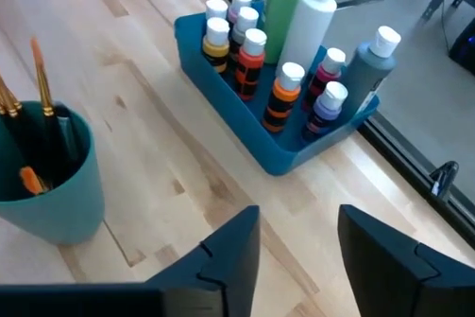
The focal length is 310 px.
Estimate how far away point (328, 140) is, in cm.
39.5
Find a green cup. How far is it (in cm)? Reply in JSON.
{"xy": [59, 216], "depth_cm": 22.7}
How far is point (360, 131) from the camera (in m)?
0.48
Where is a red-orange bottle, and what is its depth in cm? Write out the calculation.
Location: (252, 55)
Opposite edges: (238, 62), (262, 66)
Apparent size = sqrt((262 - 238)^2 + (66 - 62)^2) = 24 px
True size ≈ 3.1 cm
Depth = focal length * true size / apparent size = 310 * 3.1 / 24 = 40.0 cm
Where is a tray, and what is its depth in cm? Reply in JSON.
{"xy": [279, 150], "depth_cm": 34.0}
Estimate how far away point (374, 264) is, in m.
0.08
